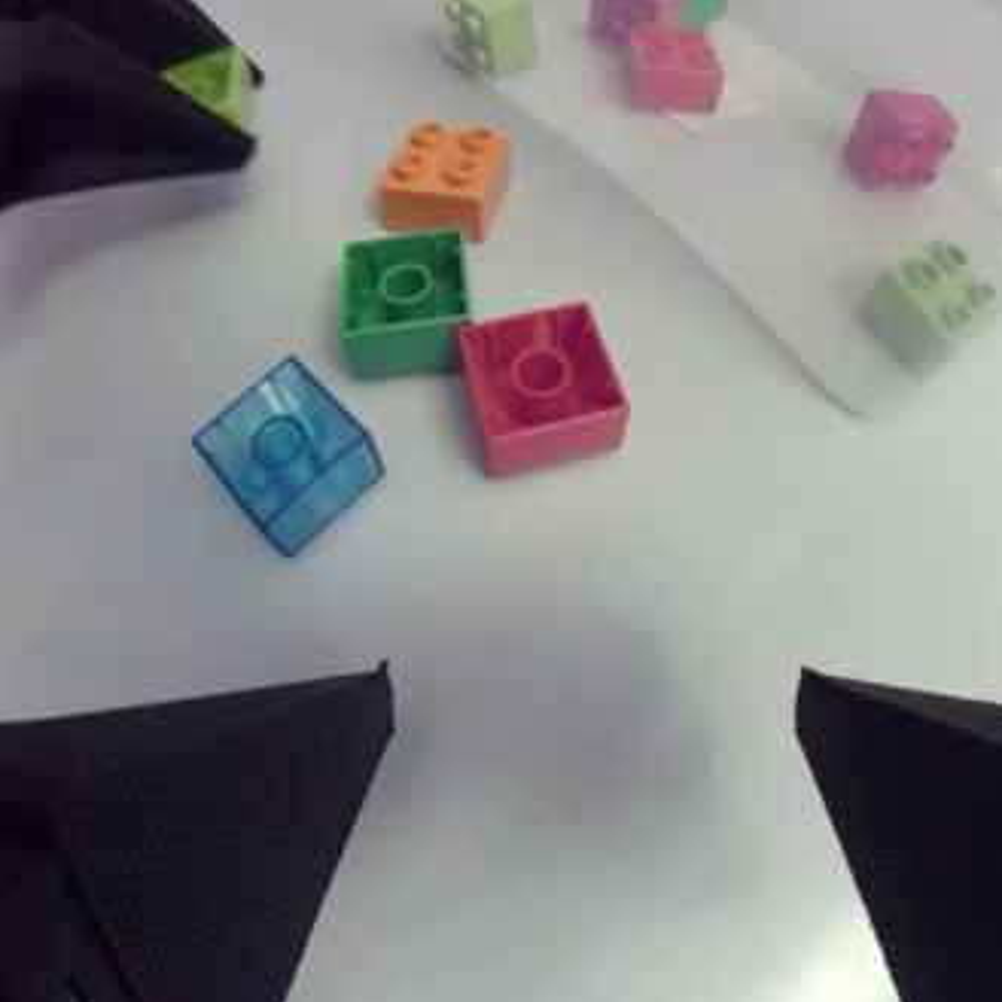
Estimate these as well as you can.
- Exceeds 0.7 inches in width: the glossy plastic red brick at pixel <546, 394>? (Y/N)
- Y
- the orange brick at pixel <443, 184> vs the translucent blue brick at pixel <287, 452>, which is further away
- The orange brick
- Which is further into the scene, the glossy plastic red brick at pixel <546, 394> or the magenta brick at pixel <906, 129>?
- The magenta brick
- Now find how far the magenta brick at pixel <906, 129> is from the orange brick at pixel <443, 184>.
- 6.1 inches
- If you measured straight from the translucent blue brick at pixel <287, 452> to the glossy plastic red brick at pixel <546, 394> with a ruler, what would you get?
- 2.3 inches
